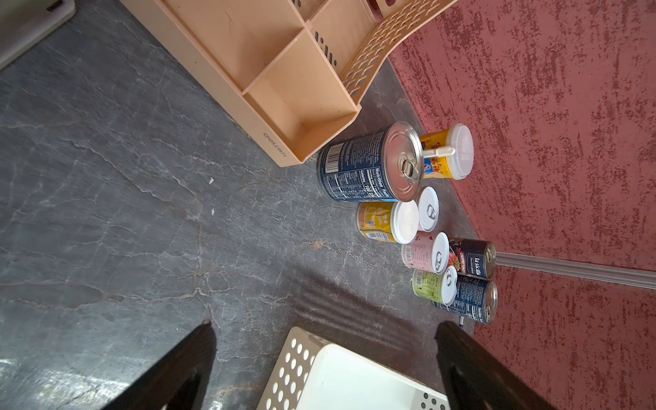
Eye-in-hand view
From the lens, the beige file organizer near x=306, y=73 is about 22.6 centimeters away.
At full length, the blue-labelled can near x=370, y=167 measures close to 13.6 centimeters.
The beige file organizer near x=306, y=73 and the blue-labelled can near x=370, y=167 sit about 11.0 centimeters from each other.
